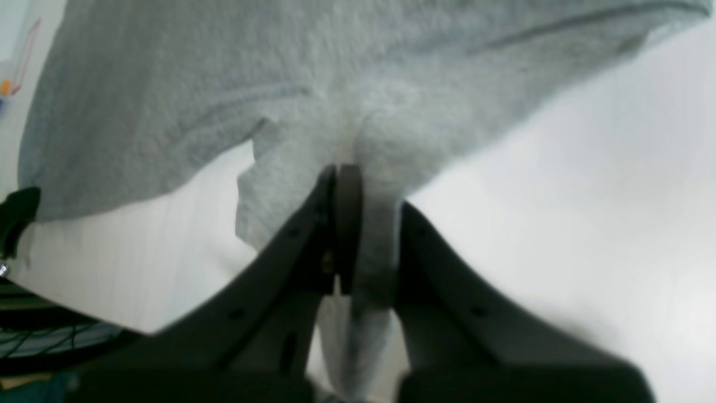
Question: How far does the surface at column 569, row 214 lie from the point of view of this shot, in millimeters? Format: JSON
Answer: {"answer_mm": 118}

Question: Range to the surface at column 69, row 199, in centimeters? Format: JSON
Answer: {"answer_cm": 34.5}

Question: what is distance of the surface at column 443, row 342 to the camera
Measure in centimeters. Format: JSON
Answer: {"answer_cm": 6.3}

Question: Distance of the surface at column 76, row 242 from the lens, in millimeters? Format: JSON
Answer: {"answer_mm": 333}

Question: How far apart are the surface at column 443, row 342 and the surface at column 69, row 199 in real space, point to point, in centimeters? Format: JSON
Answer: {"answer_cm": 44.9}

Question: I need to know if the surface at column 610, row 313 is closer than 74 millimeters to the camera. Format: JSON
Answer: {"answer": false}

